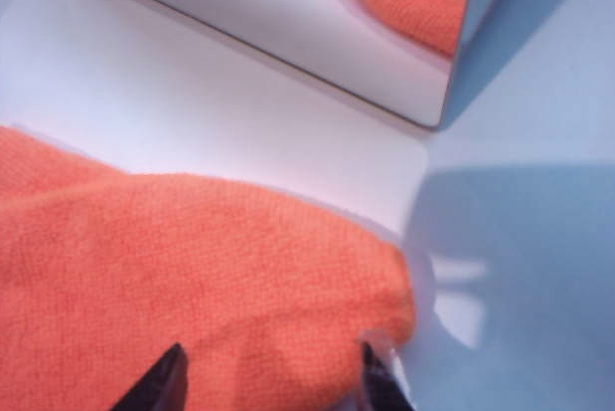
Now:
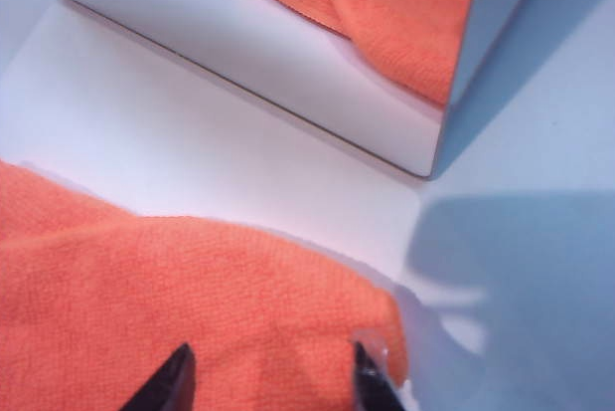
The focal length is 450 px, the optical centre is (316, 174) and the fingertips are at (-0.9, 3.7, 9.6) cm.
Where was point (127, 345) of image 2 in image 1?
[125, 306]
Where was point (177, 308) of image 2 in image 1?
[175, 267]
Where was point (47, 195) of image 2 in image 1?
[37, 155]
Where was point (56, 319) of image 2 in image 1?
[51, 281]
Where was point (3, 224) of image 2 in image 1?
out of view
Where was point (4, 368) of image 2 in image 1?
[0, 330]
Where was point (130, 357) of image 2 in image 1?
[128, 317]
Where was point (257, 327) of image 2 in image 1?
[258, 284]
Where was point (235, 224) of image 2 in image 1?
[233, 180]
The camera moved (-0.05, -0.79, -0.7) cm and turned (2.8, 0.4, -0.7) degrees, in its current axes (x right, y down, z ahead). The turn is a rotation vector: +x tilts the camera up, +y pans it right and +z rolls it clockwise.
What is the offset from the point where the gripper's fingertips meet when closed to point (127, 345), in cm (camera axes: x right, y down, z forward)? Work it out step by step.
Same point in image 1: (125, 306)
Lens distortion: small
Corrected for the turn = (125, 306) rotated by (-2.8, -0.4, 0.7) degrees = (116, 328)
Shift in y = 328 - 345 = -17 px
Pixels from centre = 328 - 174 = 154 px
Depth = (focal length * move down - pixels from centre * move ahead) / shift = (450 * (-0.79) - 154 * (-0.7)) / (-17) = (-355.5 - (-107.8)) / (-17) = -247.7 / (-17) = 14.6 cm
Right of the camera = (x - centre x) * depth / focal length = (127 - 316) * 14.6 / 450 = -6.1 cm
Down from the camera = (y - centre y) * depth / focal length = (345 - 174) * 14.6 / 450 = 5.5 cm
From the fingertips = (right, down, depth) - fingertips = (-6.1, 5.5, 14.6) - (-0.9, 3.7, 9.6) = (-5.2, 1.8, 5.0) cm
Between the fingers? no
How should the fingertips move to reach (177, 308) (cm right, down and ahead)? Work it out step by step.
Same point in image 1: (175, 267)
Lens distortion: small
Corrected for the turn = (175, 267) rotated by (-2.8, -0.4, 0.7) degrees = (169, 289)
Shift in y = 289 - 308 = -19 px
Pixels from centre = 289 - 174 = 115 px
Depth = (focal length * move down - pixels from centre * move ahead) / shift = (450 * (-0.79) - 115 * (-0.7)) / (-19) = (-355.5 - (-80.5)) / (-19) = -275 / (-19) = 14.5 cm
Right of the camera = (x - centre x) * depth / focal length = (177 - 316) * 14.5 / 450 = -4.5 cm
Down from the camera = (y - centre y) * depth / focal length = (308 - 174) * 14.5 / 450 = 4.3 cm
From the fingertips = (right, down, depth) - fingertips = (-4.5, 4.3, 14.5) - (-0.9, 3.7, 9.6) = (-3.6, 0.6, 4.9) cm
Between the fingers? no
